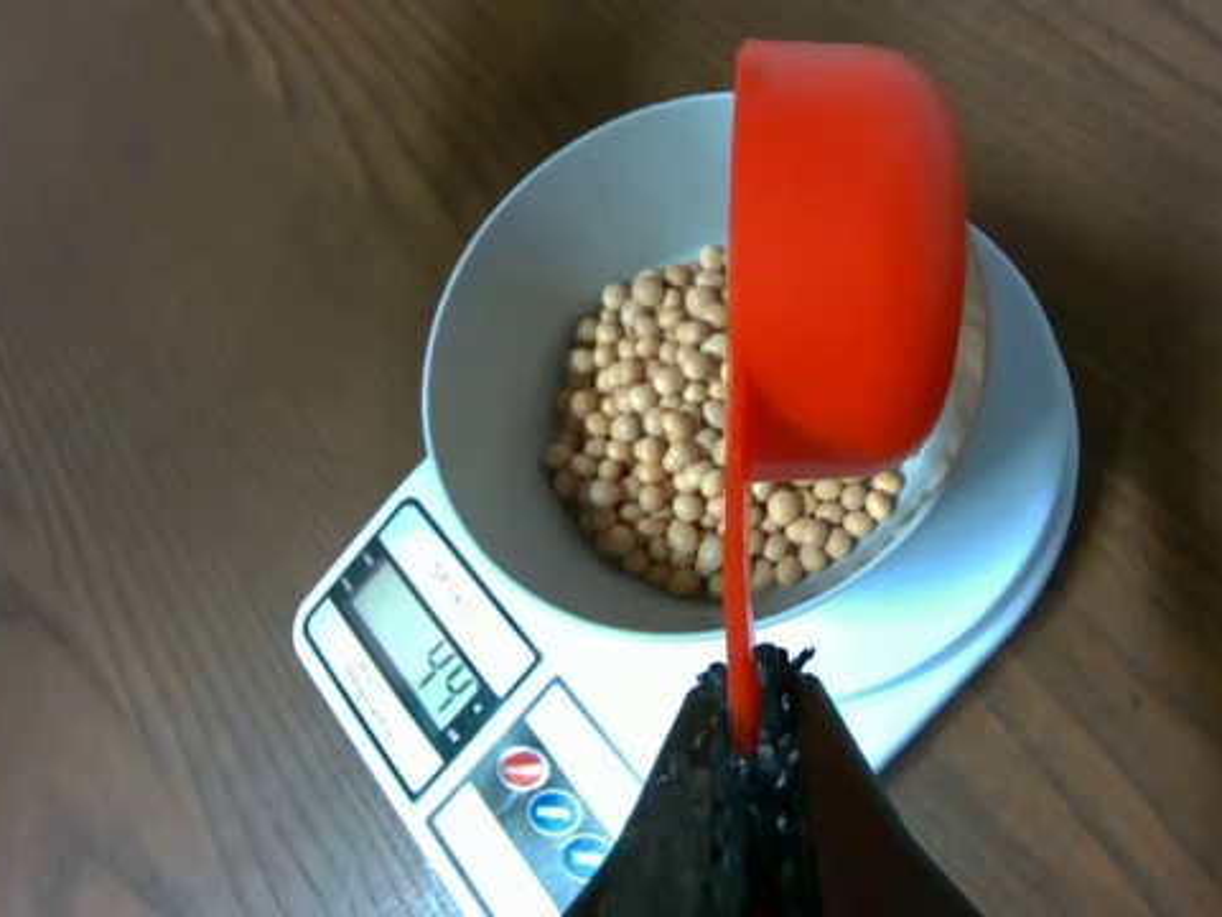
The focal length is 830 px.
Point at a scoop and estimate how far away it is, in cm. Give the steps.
Location: (846, 161)
Endpoints: (729, 395), (943, 399)
Size in pixels = √((943 - 729)² + (399 - 395)²) = 214 px
Physical size ≈ 2.9 cm
Distance = focal length · physical size / size in pixels = 830 · 2.9 / 214 = 11.2 cm
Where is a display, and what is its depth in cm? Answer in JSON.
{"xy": [426, 661], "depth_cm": 23.4}
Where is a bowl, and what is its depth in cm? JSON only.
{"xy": [619, 207], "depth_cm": 20.4}
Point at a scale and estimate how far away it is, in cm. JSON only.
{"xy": [505, 734], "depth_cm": 22.1}
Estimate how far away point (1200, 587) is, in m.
0.21
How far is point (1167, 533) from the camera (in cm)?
21.4
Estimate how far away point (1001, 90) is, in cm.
26.6
